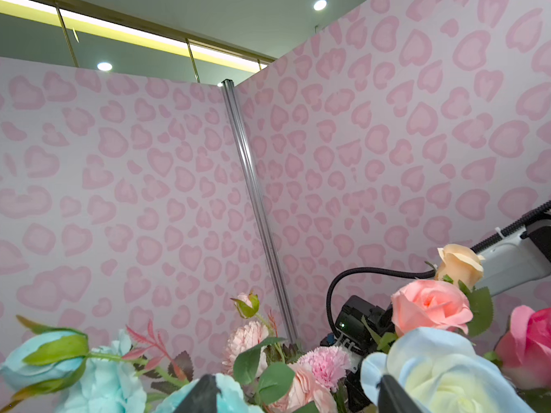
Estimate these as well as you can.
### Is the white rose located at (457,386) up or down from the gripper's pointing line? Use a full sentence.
For pointing at the white rose located at (457,386), the required vertical shift in the gripper's frame is down.

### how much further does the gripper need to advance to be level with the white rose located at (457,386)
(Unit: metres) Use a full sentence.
The approach depth from the fingertips to the white rose located at (457,386) is about 0.035 m.

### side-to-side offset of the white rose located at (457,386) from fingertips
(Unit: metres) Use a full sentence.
The TCP must translate sideways to align with the white rose located at (457,386), by 0.087 m to the right.

